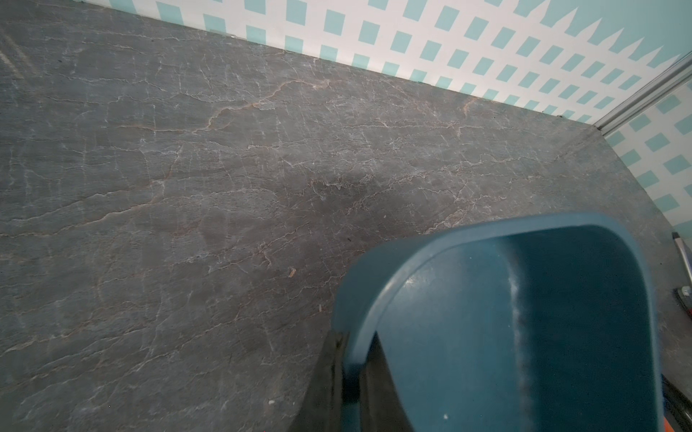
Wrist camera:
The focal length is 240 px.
Compared with the surface at column 167, row 269, is the surface at column 94, row 395 farther from the camera?
No.
I'm trying to figure out if the surface at column 446, row 159 or the surface at column 196, row 262 is closer to the camera. Which?
The surface at column 196, row 262.
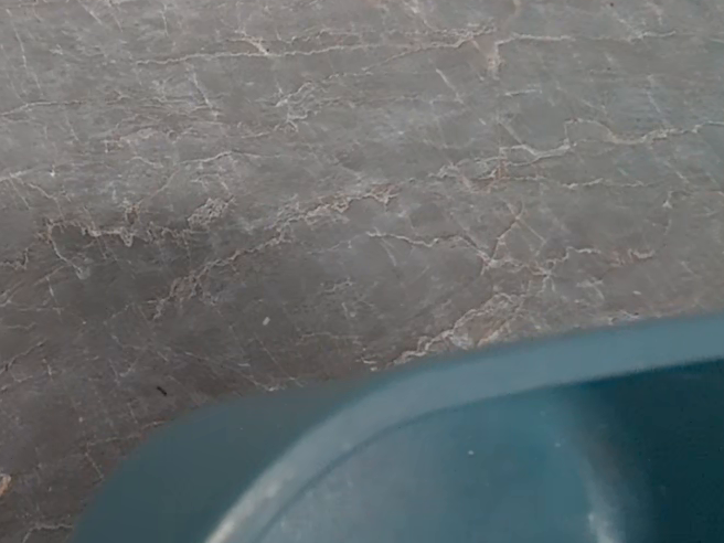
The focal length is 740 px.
Compared with the surface at column 197, row 102, is the surface at column 599, row 162 farther from the camera?
Yes.
I'm trying to figure out if the surface at column 53, row 279 or the surface at column 584, row 120 is closer to the camera. Which?
The surface at column 53, row 279.
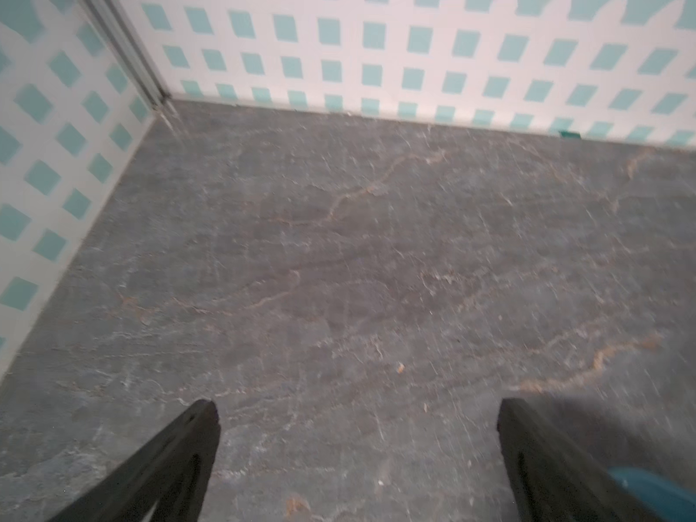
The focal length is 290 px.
Compared with the surface at column 29, row 103, is the surface at column 11, row 432 farther from the camera?
No.
I'm trying to figure out if the surface at column 23, row 202 or the surface at column 160, row 407 is closer to the camera. Which?
The surface at column 160, row 407.
